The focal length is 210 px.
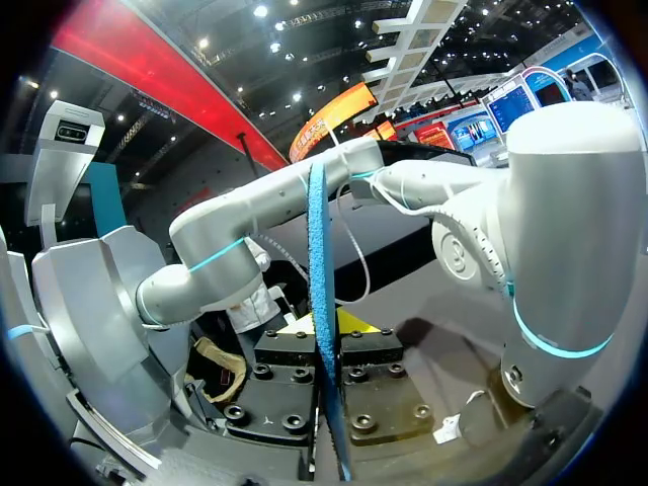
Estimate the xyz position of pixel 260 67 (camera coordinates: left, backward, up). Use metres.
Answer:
(1.723, -4.045, 4.203)

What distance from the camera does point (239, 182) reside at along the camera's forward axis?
6191mm

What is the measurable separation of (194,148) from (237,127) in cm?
166.9

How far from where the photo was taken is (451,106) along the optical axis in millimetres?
6232

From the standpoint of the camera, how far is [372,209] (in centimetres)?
261.1

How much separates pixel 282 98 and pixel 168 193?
192.97 inches

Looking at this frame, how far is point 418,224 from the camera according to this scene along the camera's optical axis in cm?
266.1

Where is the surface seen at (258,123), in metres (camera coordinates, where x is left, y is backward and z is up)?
(2.216, -5.916, 3.490)

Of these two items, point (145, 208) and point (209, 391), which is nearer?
point (209, 391)

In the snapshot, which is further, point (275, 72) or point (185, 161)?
point (185, 161)

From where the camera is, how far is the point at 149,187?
18.261 feet

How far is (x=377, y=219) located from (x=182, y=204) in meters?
6.34

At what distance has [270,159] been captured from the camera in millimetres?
6792

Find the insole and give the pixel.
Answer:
[319,244]

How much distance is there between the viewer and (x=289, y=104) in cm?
575.5

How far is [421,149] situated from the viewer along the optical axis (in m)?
2.52

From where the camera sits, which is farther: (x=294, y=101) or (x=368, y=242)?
(x=294, y=101)

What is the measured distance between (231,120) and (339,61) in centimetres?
359.4
